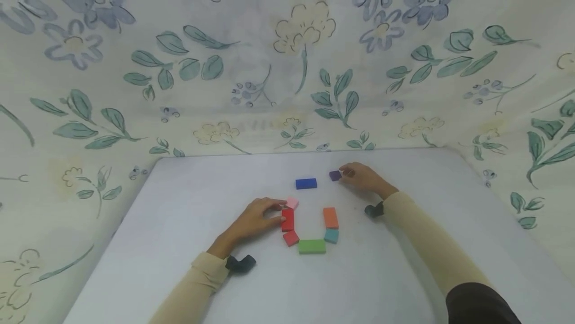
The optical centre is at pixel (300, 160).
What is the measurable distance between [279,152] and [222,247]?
1.228ft

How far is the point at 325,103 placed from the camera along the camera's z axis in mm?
594

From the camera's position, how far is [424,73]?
0.537 meters

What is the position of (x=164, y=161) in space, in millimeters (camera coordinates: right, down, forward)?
(-432, 3, 693)

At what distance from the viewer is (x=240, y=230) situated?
463 millimetres

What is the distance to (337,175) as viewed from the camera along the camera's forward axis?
65.4 cm

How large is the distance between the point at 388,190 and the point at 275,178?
315mm

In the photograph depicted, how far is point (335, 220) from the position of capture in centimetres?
54.8

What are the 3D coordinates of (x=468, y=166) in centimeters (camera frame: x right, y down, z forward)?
(52.0, 2.0, 67.3)

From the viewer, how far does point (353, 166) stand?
607 millimetres

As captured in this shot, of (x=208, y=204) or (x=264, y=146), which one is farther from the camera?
(x=264, y=146)

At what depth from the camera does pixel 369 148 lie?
734mm

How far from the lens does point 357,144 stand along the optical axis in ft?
2.356

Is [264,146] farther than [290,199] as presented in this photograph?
Yes

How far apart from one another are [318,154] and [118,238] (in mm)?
592

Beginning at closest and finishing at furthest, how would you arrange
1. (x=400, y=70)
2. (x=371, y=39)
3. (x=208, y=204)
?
(x=371, y=39), (x=400, y=70), (x=208, y=204)

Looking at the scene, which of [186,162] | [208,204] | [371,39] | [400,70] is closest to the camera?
[371,39]

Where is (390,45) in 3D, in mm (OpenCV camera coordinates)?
(204, -289, 494)

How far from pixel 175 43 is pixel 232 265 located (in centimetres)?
52.5

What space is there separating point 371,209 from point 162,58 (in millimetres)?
615

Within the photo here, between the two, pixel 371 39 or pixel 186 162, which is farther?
pixel 186 162

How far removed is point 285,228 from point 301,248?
64 mm

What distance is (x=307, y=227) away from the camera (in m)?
0.532
